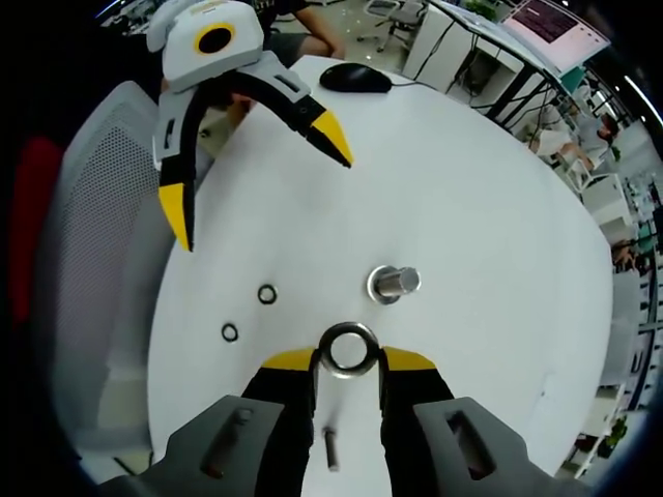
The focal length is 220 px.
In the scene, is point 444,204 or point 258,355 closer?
point 258,355

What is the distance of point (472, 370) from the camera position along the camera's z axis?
0.644 ft

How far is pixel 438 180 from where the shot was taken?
242 mm

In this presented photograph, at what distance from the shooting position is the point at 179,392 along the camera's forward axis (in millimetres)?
158

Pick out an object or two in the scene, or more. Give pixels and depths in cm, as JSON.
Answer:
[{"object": "large bolt", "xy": [393, 283], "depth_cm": 15.4}, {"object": "held washer", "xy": [347, 349], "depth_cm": 19.1}]

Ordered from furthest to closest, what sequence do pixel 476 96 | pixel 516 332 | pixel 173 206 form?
pixel 476 96, pixel 516 332, pixel 173 206

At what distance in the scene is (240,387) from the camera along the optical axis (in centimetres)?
17.1

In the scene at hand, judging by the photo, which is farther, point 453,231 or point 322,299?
point 453,231

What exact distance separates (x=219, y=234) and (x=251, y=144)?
0.12 metres

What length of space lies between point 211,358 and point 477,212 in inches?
13.74

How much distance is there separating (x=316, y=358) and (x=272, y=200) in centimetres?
16.6

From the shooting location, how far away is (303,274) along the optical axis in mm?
202

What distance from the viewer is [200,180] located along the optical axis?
0.22 meters

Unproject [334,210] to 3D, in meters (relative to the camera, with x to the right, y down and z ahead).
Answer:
(-0.005, -0.042, 0.219)

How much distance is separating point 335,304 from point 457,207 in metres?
0.18

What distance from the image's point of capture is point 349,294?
203 mm

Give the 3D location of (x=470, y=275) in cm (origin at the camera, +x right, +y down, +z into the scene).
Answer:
(15.2, 2.7, 22.0)

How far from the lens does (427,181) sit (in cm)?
24.0
